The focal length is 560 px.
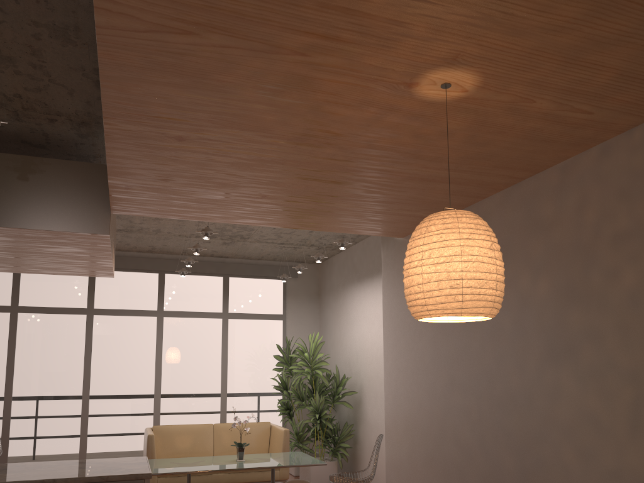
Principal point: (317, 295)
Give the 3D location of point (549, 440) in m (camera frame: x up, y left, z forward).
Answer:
(-0.87, -1.39, 3.34)

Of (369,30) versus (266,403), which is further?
(266,403)

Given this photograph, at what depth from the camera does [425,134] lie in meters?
2.94

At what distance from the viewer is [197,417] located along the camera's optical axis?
28.5ft

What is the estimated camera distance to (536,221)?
3528mm

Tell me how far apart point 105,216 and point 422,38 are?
10.2 feet

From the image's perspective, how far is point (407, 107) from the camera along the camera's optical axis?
264cm

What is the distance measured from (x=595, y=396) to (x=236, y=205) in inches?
107

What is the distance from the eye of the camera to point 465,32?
2055 millimetres

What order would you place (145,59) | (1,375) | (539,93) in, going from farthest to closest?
(1,375) → (539,93) → (145,59)

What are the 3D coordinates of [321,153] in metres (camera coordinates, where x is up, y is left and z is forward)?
(0.82, -0.02, 3.20)

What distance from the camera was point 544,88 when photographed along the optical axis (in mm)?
2470

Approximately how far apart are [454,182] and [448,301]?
179 centimetres

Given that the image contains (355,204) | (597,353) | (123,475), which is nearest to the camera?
(597,353)

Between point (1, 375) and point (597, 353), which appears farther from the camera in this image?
point (1, 375)

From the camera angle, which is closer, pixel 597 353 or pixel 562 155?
pixel 597 353

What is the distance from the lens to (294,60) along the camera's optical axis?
7.33 ft

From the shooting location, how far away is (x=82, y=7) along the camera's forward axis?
112 inches

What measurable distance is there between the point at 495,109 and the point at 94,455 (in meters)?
7.58

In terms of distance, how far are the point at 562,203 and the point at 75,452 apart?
24.4 ft

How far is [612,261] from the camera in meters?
2.96

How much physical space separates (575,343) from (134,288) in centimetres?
695

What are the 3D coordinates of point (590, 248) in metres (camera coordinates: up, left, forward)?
(0.26, -1.52, 3.11)
